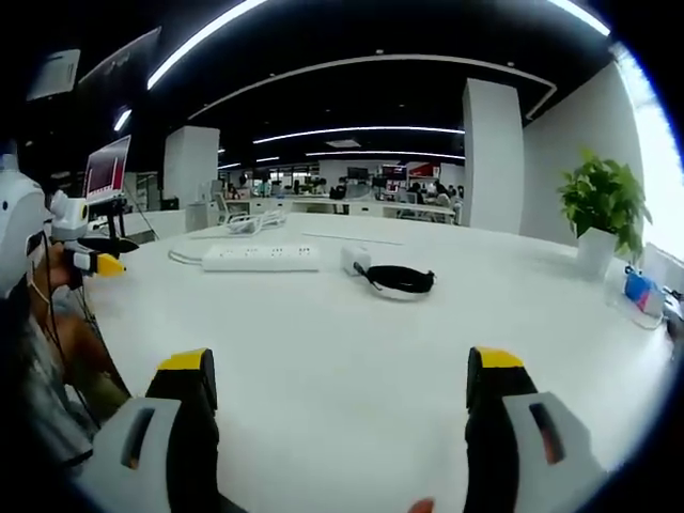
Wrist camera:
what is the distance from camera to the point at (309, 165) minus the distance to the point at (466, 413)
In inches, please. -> 205.9 inches
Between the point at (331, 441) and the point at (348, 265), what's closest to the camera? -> the point at (331, 441)
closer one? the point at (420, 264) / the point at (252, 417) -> the point at (252, 417)
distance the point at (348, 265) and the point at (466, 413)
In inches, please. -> 10.7 inches
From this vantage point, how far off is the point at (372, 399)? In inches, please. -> 5.2 inches
